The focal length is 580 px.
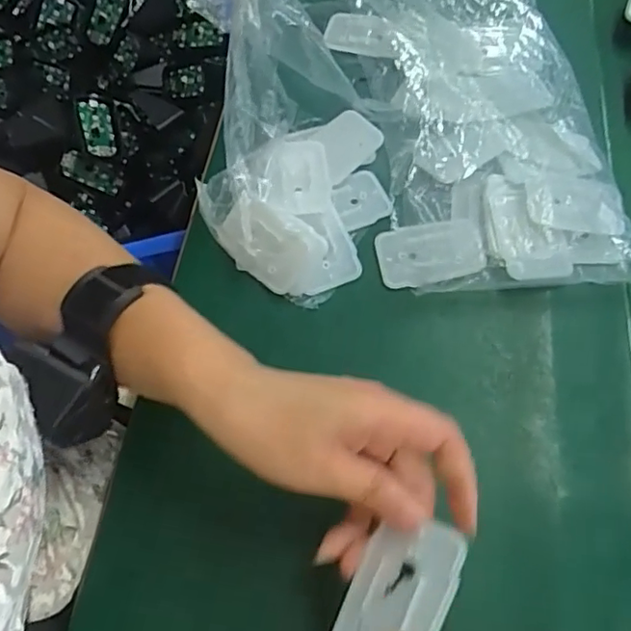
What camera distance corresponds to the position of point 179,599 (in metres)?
0.346

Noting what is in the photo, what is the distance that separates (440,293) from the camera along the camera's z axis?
374 mm

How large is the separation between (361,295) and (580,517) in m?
0.178

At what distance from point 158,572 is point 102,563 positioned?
0.032 m

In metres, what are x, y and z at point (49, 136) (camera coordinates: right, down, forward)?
(-0.281, -0.191, 0.616)

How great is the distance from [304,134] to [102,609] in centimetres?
33.0

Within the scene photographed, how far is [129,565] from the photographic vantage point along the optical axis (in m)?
0.350

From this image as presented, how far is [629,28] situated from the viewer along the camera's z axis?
1.475ft

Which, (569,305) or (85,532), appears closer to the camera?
(85,532)

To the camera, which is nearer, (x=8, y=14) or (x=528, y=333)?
(x=528, y=333)

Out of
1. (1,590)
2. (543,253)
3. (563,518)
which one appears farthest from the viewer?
(543,253)

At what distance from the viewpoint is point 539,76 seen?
409mm

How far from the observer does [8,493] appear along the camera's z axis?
225mm

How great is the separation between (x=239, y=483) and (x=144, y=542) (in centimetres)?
6.4

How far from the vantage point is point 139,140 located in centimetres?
61.6

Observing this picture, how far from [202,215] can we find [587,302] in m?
0.258

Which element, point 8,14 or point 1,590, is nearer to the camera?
point 1,590

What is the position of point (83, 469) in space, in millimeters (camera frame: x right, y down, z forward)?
(-137, 90, 358)

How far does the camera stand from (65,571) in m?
0.316

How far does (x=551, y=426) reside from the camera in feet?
1.106

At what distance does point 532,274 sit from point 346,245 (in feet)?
0.399

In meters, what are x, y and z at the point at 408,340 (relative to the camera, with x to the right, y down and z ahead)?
(0.060, 0.015, 0.371)

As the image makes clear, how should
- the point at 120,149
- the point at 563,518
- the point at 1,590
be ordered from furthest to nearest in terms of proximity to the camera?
the point at 120,149, the point at 563,518, the point at 1,590
